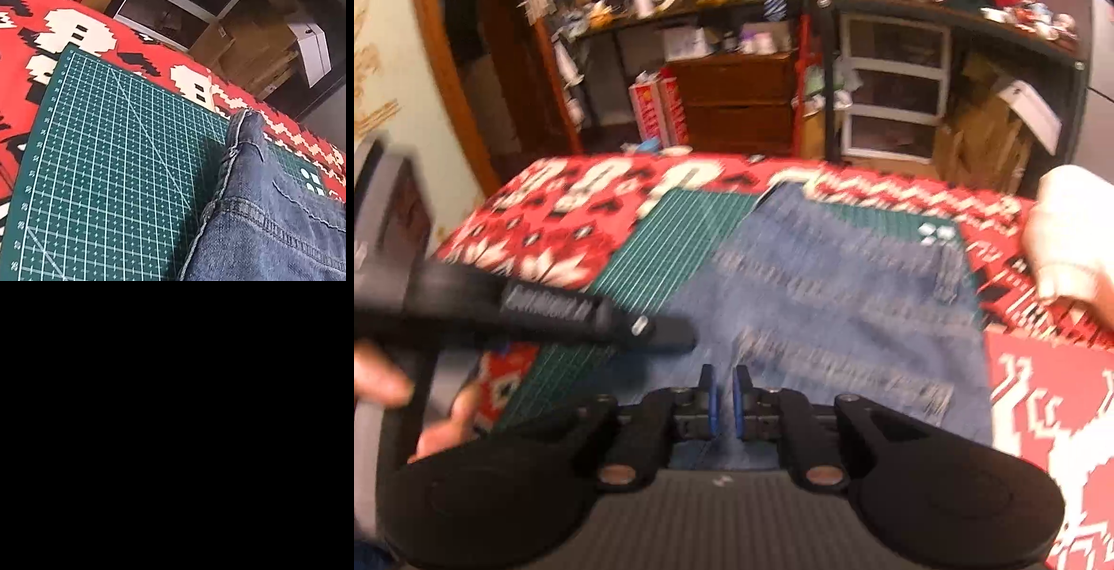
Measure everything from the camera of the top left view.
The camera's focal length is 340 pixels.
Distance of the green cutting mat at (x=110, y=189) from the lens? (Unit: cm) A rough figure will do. Around 19 cm.
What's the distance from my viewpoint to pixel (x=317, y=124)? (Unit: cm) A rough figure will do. Around 151 cm.
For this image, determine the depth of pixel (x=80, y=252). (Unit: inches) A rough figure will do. Around 6 in.
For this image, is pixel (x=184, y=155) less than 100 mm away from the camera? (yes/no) No.
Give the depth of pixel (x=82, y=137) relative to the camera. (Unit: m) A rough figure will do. Around 0.20 m.
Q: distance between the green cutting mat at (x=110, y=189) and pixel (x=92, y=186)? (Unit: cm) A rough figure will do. Around 1 cm.
